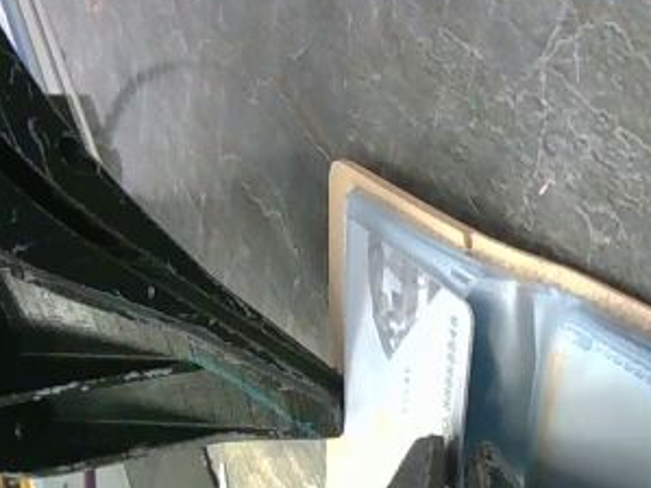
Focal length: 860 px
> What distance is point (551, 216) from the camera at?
0.14 meters
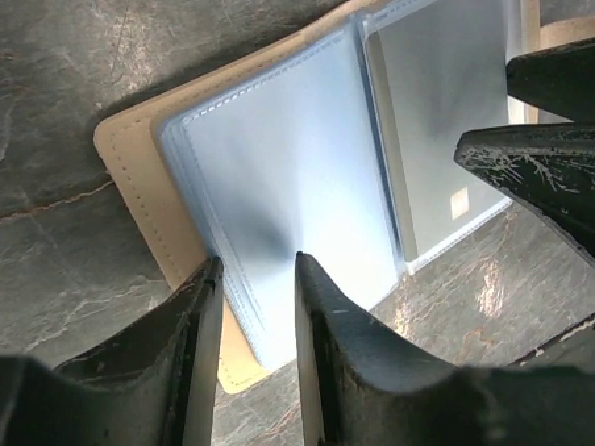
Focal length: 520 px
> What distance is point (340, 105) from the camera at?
0.15 meters
